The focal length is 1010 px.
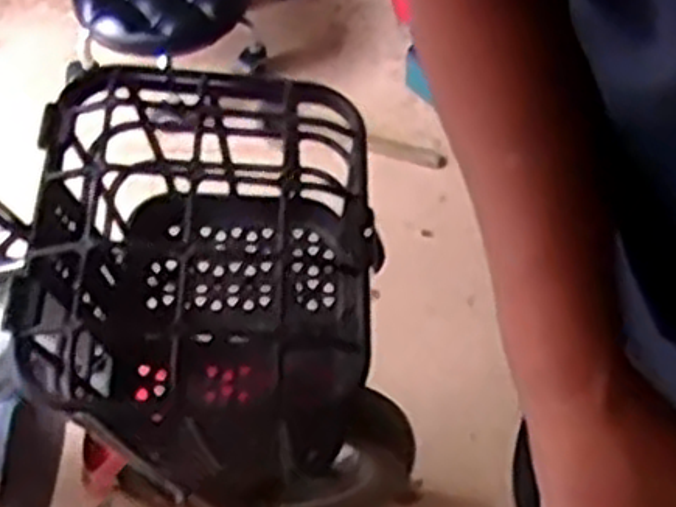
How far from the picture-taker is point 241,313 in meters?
1.015

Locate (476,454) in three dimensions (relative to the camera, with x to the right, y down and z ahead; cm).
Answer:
(18.8, 27.2, 139.2)

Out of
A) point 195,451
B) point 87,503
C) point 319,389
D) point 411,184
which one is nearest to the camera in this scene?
point 195,451

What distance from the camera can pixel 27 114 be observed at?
6.381 ft

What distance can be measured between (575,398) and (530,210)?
0.079 metres

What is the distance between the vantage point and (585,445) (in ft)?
1.301

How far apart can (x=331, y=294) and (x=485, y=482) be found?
474 mm

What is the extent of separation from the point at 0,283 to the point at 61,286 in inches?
3.68

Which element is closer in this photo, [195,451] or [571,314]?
[571,314]

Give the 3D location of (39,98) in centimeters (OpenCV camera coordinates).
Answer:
(-58.8, -30.5, 199.2)

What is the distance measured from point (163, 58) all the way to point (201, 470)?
0.930 m

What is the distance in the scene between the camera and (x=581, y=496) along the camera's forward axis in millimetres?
399

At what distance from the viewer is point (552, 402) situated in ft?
1.340

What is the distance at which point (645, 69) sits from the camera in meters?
0.341

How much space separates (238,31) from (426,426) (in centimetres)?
77.0

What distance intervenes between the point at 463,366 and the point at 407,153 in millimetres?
412

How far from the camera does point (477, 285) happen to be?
1580 mm

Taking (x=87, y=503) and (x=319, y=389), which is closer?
(x=319, y=389)

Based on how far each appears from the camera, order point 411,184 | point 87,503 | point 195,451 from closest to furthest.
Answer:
point 195,451 → point 87,503 → point 411,184

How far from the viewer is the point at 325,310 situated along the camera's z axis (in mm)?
1017

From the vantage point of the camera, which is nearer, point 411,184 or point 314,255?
point 314,255

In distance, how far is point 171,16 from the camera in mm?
1666

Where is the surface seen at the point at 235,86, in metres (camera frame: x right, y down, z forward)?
(-0.091, -0.148, 0.889)
